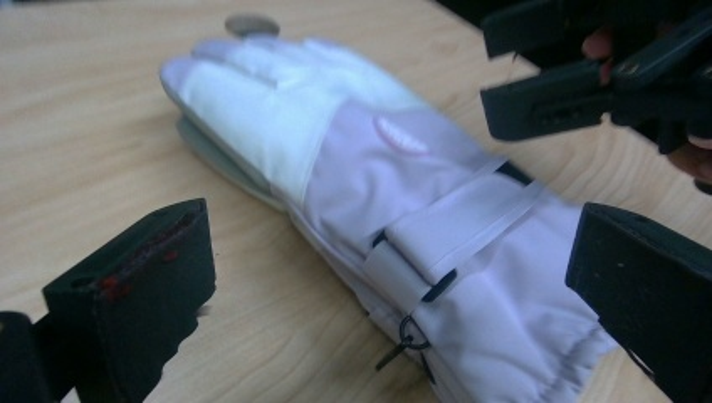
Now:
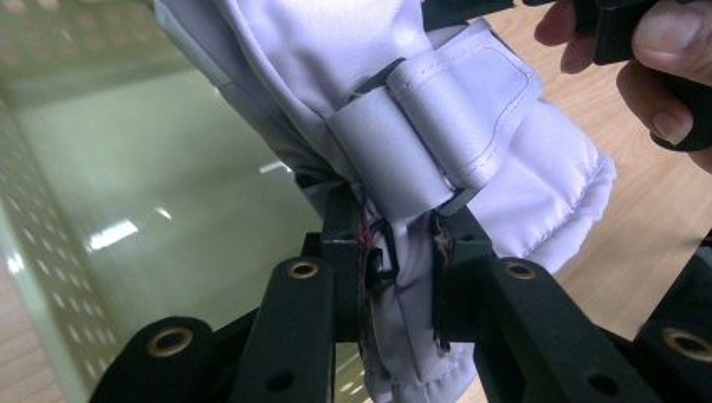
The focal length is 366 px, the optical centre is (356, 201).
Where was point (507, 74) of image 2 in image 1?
moved
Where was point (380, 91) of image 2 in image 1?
moved
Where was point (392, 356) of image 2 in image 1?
out of view
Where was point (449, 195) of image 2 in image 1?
moved
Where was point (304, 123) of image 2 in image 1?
moved
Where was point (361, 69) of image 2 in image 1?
moved
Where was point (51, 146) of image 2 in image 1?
out of view
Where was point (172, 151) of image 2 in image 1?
out of view
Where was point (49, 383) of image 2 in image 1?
out of view
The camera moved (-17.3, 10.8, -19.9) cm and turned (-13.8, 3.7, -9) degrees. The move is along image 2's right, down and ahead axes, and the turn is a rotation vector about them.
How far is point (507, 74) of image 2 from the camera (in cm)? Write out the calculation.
Same point in image 1: it moved, so can't triangulate
Estimated depth ~ 9.8 cm
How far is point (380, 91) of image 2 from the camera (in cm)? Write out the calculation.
Same point in image 1: it moved, so can't triangulate
Estimated depth ~ 8.2 cm
